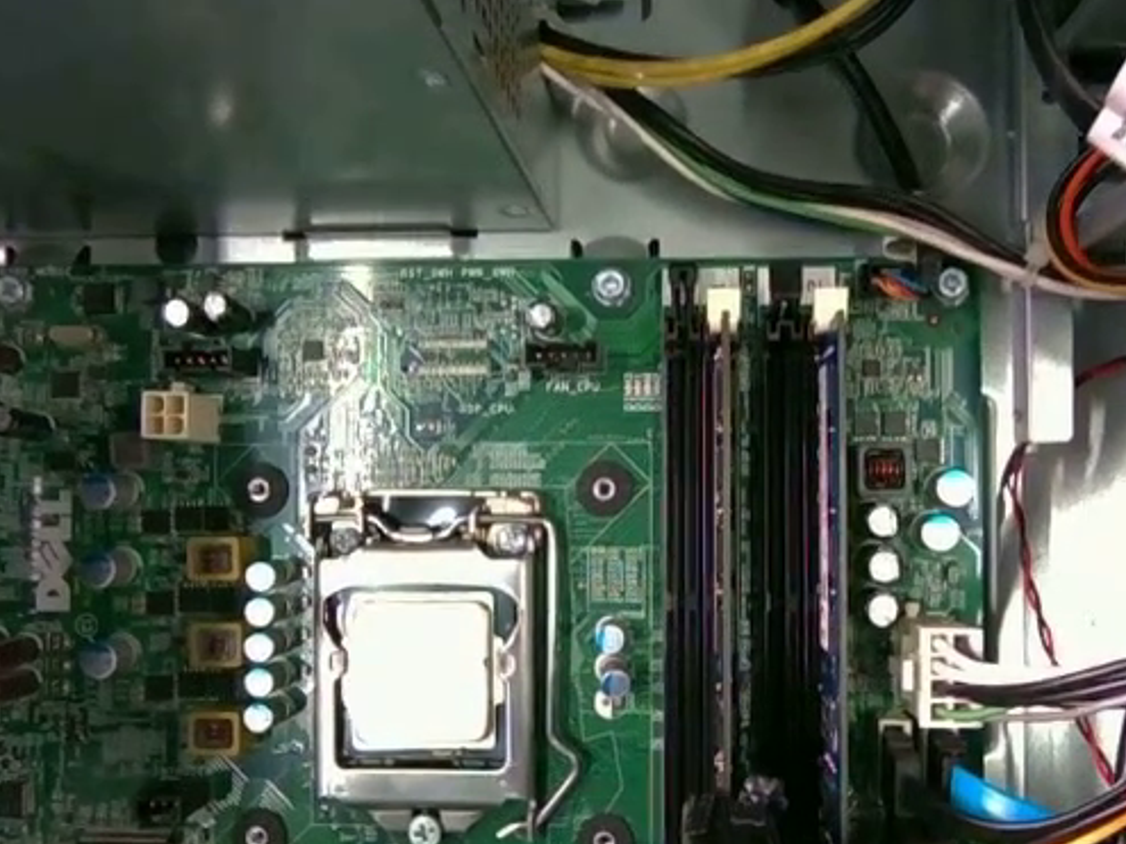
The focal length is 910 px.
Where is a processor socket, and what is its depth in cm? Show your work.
Location: (421, 672)
Edges: (433, 494), (433, 808)
Size in pixels = 808 - 494 = 314 px
Physical size ≈ 6.6 cm
Distance from the camera = focal length × physical size / size in pixels = 910 × 6.6 / 314 = 19.1 cm
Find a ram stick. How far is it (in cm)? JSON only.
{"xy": [831, 535], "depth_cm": 17.5}
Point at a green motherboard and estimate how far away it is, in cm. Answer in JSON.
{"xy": [476, 374], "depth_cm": 19.5}
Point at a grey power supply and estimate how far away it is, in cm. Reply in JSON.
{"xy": [226, 55], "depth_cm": 12.1}
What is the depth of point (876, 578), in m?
0.181
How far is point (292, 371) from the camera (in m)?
0.196
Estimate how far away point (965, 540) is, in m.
0.186
